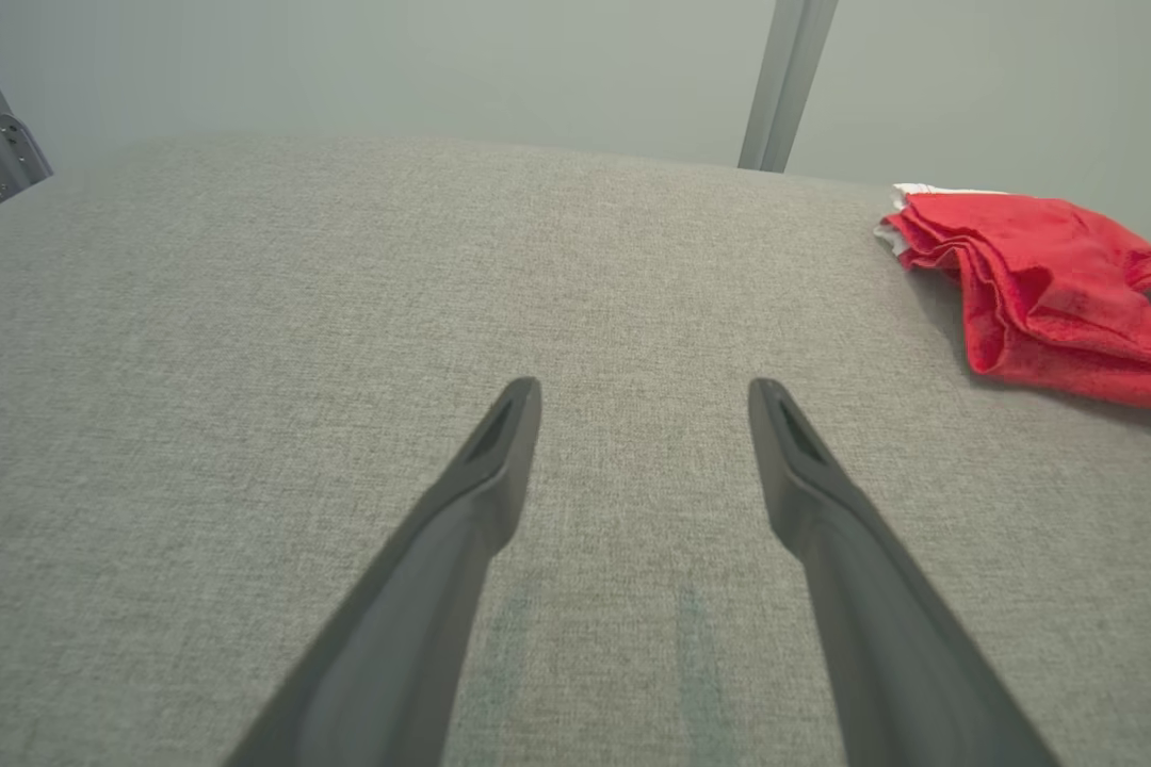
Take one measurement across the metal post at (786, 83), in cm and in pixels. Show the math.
Physical size ≈ 6.8 cm
Edges: (757, 76), (809, 89)
Size in the image = sqrt((809 - 757)^2 + (89 - 76)^2) = 54 px
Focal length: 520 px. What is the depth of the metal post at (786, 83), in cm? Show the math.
Depth = focal length * physical size / size in the image = 520 * 6.8 / 54 = 65.5 cm
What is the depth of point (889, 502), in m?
0.172
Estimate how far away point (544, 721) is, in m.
0.123
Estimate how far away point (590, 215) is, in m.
0.288
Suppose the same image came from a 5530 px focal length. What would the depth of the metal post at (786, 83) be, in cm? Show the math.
Depth = focal length * physical size / size in the image = 5530 * 6.8 / 54 = 696.4 cm
